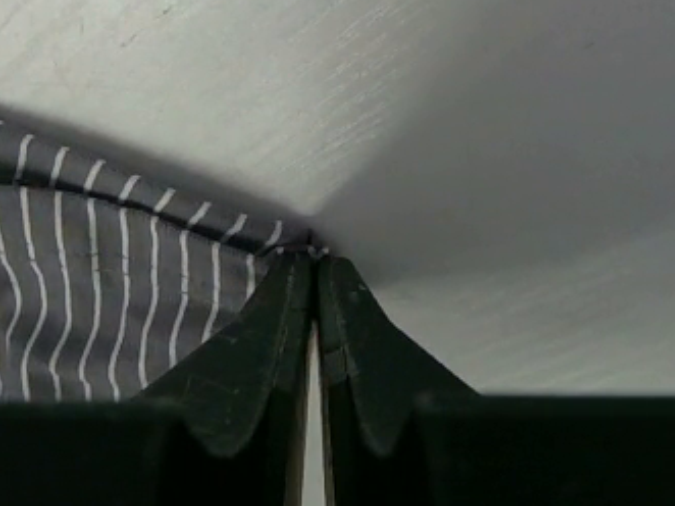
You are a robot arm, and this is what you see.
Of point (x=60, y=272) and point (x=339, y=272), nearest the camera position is point (x=339, y=272).
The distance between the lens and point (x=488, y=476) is 3.8 cm.
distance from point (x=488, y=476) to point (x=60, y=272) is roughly 14.4 cm
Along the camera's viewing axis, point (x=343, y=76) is 13.4 cm out.
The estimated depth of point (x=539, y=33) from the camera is 12.4 cm.
